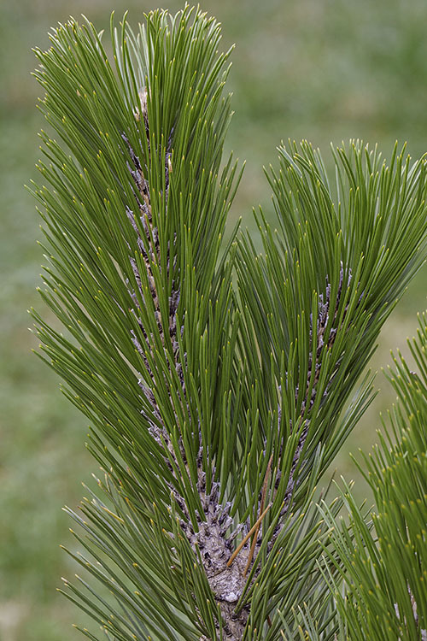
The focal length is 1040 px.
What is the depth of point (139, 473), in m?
0.542
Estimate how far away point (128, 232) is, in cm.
52.1
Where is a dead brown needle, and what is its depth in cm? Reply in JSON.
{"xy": [260, 511], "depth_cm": 53.0}
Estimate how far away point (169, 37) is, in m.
0.524
